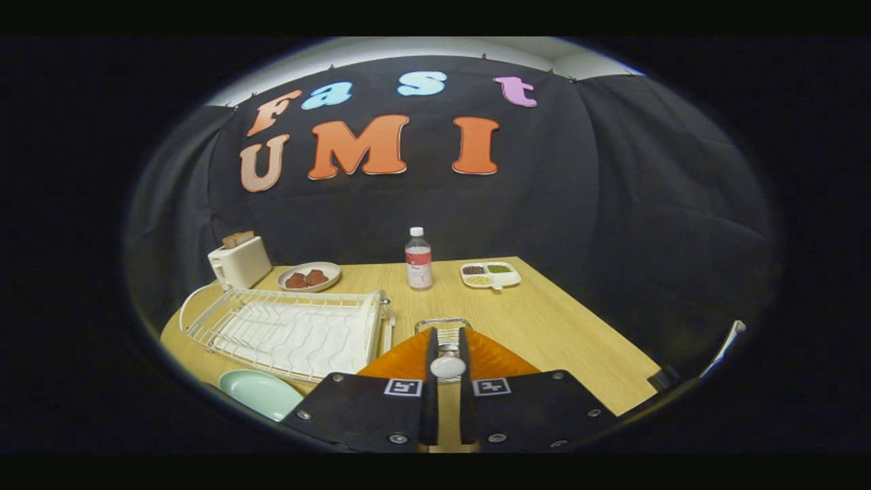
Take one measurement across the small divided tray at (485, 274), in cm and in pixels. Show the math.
True size ≈ 17.0 cm
Edges: (460, 274), (519, 276)
Size in pixels = sqrt((519 - 460)^2 + (276 - 274)^2) = 59 px
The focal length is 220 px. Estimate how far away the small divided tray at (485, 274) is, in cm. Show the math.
Depth = focal length * true size / size in pixels = 220 * 17.0 / 59 = 63.4 cm
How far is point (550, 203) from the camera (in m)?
0.748
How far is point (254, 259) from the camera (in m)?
0.532
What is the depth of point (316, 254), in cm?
74.0
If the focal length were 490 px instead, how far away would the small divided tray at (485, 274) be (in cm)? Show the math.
Depth = focal length * true size / size in pixels = 490 * 17.0 / 59 = 141.2 cm
